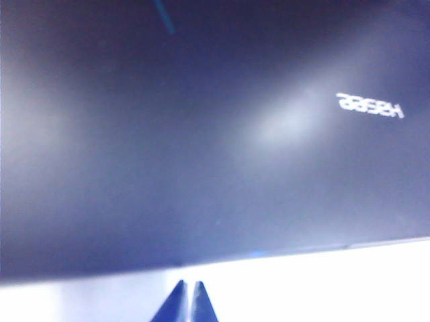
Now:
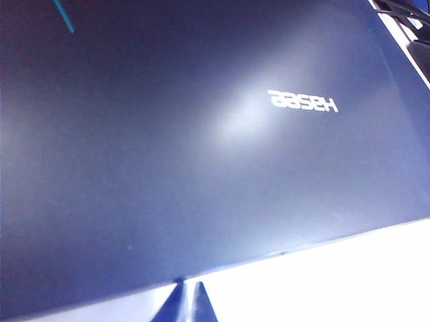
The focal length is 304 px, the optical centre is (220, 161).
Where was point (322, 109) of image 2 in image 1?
[387, 114]
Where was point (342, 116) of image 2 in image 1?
[408, 122]
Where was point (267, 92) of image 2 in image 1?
[336, 95]
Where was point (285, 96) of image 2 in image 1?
[353, 100]
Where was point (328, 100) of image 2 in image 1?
[394, 106]
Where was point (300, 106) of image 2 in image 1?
[367, 110]
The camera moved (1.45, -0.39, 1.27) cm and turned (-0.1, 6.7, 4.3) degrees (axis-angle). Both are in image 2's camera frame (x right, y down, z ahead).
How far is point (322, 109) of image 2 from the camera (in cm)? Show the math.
Match in image 1: (387, 114)
Lens distortion: small
Without the rotation = (387, 114) rotated by (0.1, -6.7, -4.3) degrees = (340, 106)
Parallax in x = 340 - 322 = 18 px
Pixels from centre = 340 - 220 = 120 px
Depth = (focal length × move right - pixels from centre × move ahead) / parallax = (304 × 1.45 - 120 × 1.27) / 18 = (440.8 - 152.4) / 18 = 288.4 / 18 = 16.0 cm
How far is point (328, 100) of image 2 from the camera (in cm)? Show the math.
Match in image 1: (394, 106)
Lens distortion: small
Without the rotation = (394, 106) rotated by (0.1, -6.7, -4.3) degrees = (345, 98)
Parallax in x = 345 - 328 = 17 px
Pixels from centre = 345 - 220 = 125 px
Depth = (focal length × move right - pixels from centre × move ahead) / parallax = (304 × 1.45 - 125 × 1.27) / 17 = (440.8 - 158.75) / 17 = 282.05 / 17 = 16.6 cm
